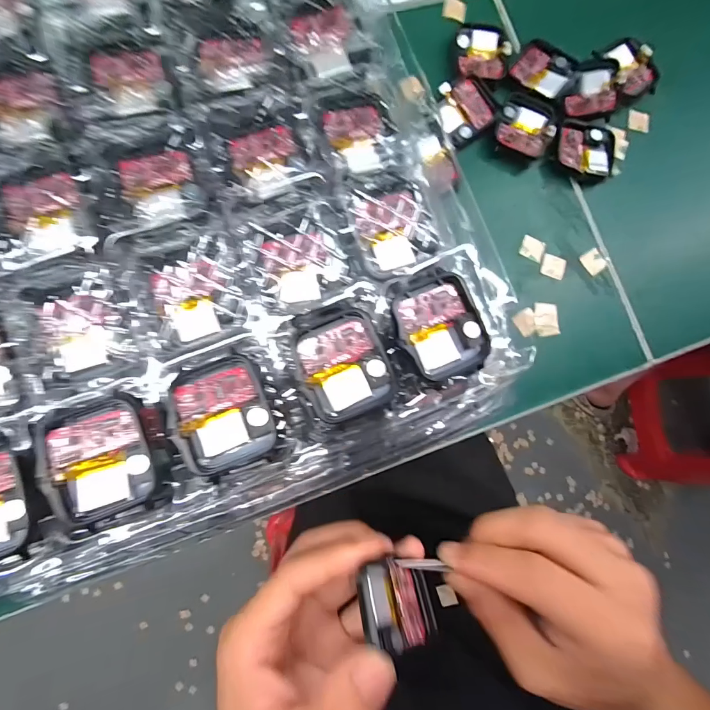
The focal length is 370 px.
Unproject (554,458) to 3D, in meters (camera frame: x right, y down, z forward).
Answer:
(0.555, 0.288, 1.024)

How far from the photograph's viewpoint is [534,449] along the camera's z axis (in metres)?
1.019

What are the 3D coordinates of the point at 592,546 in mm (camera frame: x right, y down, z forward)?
(115, 92, 178)

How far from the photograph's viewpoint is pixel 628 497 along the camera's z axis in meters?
1.044

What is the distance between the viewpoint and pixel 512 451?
1.006 m

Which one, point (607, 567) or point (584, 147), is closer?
point (607, 567)

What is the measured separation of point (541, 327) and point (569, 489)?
0.981 metres

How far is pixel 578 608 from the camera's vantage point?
159 millimetres

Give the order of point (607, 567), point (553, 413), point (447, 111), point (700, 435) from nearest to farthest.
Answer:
point (607, 567) → point (447, 111) → point (553, 413) → point (700, 435)

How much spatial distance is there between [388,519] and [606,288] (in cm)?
26.7

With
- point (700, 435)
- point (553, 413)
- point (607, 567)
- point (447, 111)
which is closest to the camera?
point (607, 567)

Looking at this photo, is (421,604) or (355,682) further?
(421,604)

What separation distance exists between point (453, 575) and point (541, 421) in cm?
95.9

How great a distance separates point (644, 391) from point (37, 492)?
119.8 centimetres

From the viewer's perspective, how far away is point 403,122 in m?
0.192

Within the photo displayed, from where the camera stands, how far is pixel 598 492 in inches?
41.12

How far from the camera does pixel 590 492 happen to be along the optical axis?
3.412ft

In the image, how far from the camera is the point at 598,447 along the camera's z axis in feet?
3.475

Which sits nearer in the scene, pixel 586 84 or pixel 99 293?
pixel 99 293

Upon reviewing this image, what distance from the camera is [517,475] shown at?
1012 millimetres

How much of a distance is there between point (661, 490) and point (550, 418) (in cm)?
39.8

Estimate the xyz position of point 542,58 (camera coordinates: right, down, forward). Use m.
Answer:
(0.134, -0.211, 0.263)

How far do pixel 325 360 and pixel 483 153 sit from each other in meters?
0.199
